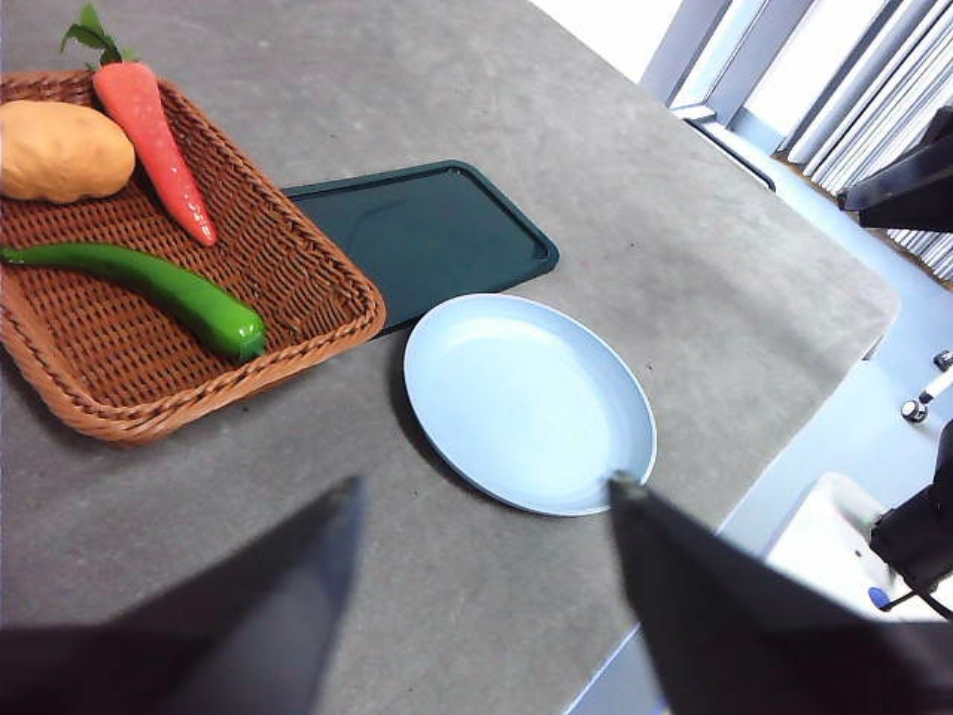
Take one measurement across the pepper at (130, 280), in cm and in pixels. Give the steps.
True size ≈ 14.5 cm
Edges: (47, 244), (266, 339)
Size in pixels = sqrt((266 - 47)^2 + (339 - 244)^2) = 239 px
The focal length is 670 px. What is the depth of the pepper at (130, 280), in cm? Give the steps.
Depth = focal length * true size / size in pixels = 670 * 14.5 / 239 = 40.6 cm
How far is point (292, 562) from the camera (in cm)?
9.4
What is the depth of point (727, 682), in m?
0.085
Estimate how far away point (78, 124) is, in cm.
43.3
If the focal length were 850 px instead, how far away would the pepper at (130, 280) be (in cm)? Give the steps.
Depth = focal length * true size / size in pixels = 850 * 14.5 / 239 = 51.6 cm
